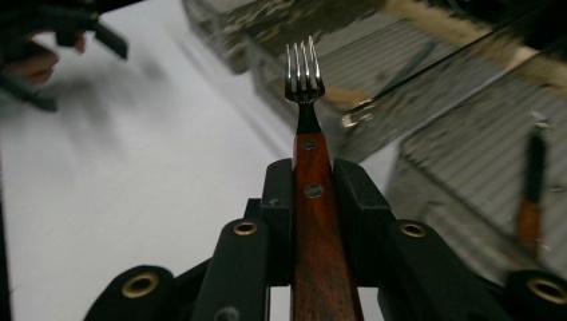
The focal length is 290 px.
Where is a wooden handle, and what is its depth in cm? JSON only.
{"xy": [528, 233], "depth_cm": 21.2}
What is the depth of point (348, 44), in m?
0.376
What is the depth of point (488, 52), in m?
0.262
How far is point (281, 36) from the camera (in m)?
0.318
